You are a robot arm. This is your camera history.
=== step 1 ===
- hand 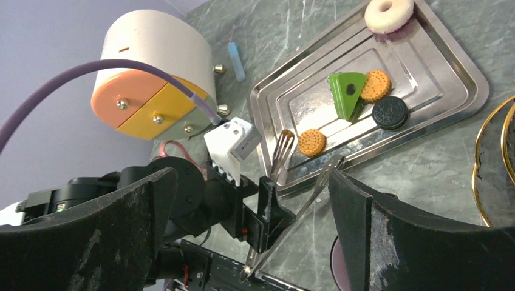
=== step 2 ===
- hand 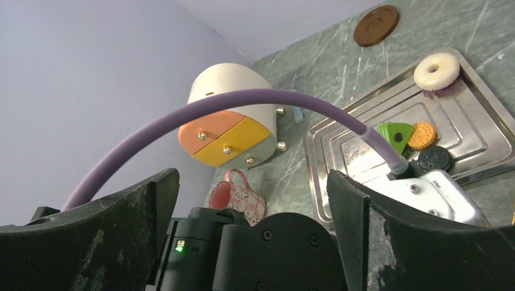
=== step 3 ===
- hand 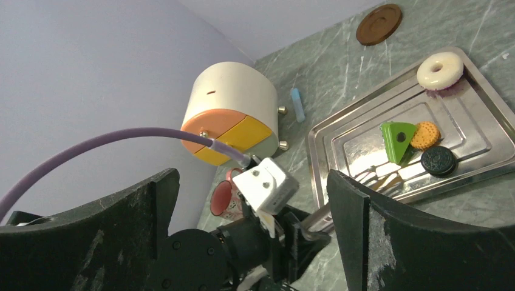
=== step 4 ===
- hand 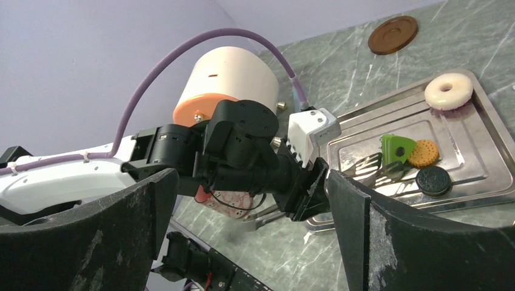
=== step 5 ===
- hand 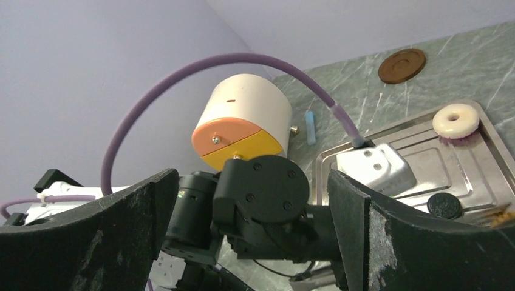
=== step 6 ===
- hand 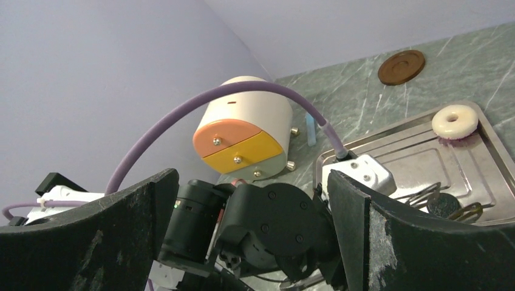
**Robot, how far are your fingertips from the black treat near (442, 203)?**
0.407 m

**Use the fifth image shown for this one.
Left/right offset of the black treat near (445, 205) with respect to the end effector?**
0.295 m right

